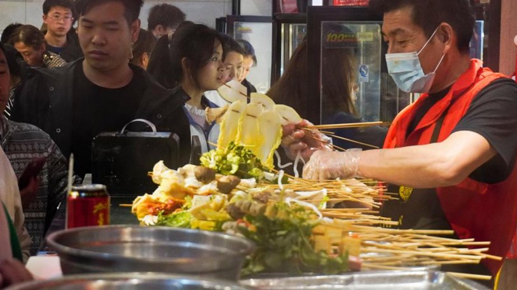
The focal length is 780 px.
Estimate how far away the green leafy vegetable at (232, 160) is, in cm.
275.0
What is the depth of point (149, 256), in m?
1.334
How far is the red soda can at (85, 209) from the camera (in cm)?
191.7
